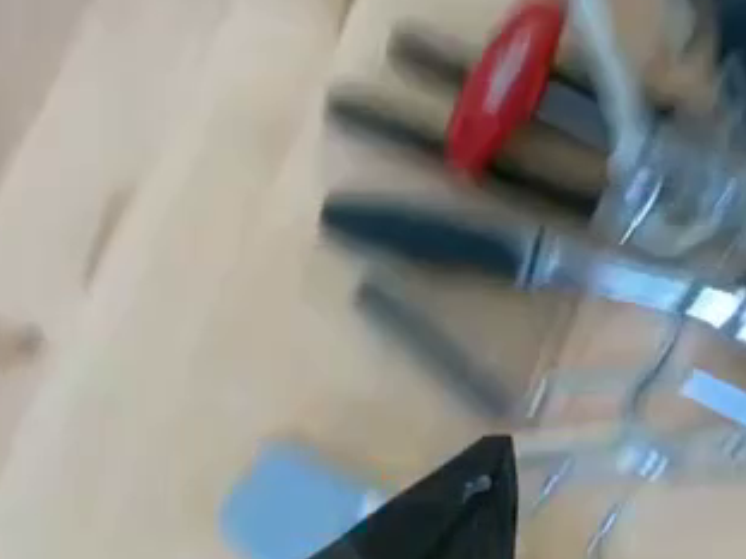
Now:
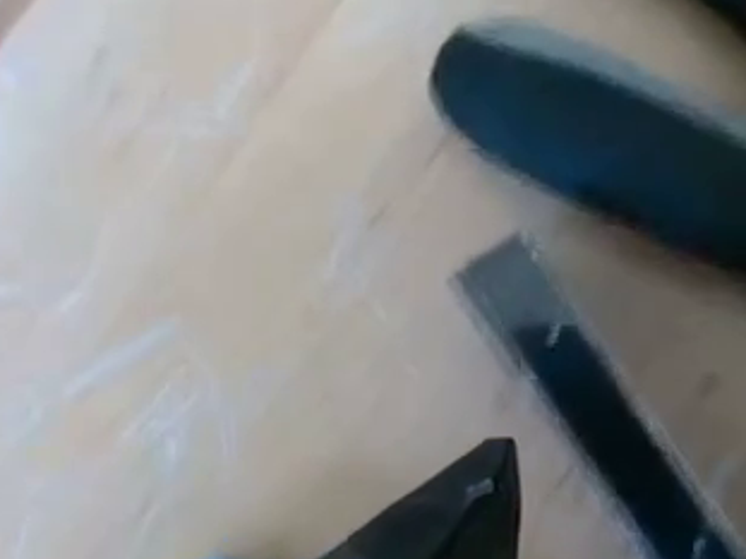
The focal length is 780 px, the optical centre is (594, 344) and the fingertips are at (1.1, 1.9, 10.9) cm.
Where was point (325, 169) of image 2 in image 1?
[279, 270]
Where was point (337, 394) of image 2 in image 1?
[312, 368]
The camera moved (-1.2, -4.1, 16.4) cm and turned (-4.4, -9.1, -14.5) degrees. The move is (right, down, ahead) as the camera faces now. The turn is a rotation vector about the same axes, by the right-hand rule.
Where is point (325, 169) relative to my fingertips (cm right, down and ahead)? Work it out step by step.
Match in image 1: (279, 270)
Lens distortion: small
With the camera's turn undone = (279, 270) rotated by (4.4, 9.1, 14.5) degrees = (446, 155)
Shift in x = 446 - 325 = 121 px
Pixels from centre = 446 - 594 = -148 px
Depth = (focal length * move right - pixels from centre * move ahead) / shift = (780 * (-1.2) - (-148) * 16.4) / 121 = (-936 - (-2427.2)) / 121 = 1491.2 / 121 = 12.3 cm
Right of the camera = (x - centre x) * depth / focal length = (325 - 594) * 12.3 / 780 = -4.2 cm
Down from the camera = (y - centre y) * depth / focal length = (169 - 344) * 12.3 / 780 = -2.8 cm
From the fingertips = (right, down, depth) - fingertips = (-4.2, -2.8, 12.3) - (1.1, 1.9, 10.9) = (-5.3, -4.7, 1.4) cm
Would closing now pinch that exact spot? no
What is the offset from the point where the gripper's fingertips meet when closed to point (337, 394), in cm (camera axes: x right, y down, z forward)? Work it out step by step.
Match in image 1: (312, 368)
Lens distortion: small
With the camera's turn undone = (312, 368) rotated by (4.4, 9.1, 14.5) degrees = (454, 255)
Shift in y = 255 - 394 = -139 px
Pixels from centre = 255 - 344 = -89 px
Depth = (focal length * move down - pixels from centre * move ahead) / shift = (780 * (-4.1) - (-89) * 16.4) / (-139) = (-3198 - (-1459.6)) / (-139) = -1738.4 / (-139) = 12.5 cm
Right of the camera = (x - centre x) * depth / focal length = (337 - 594) * 12.5 / 780 = -4.1 cm
Down from the camera = (y - centre y) * depth / focal length = (394 - 344) * 12.5 / 780 = 0.8 cm
From the fingertips = (right, down, depth) - fingertips = (-4.1, 0.8, 12.5) - (1.1, 1.9, 10.9) = (-5.2, -1.1, 1.6) cm
Would closing now pinch that exact spot? no
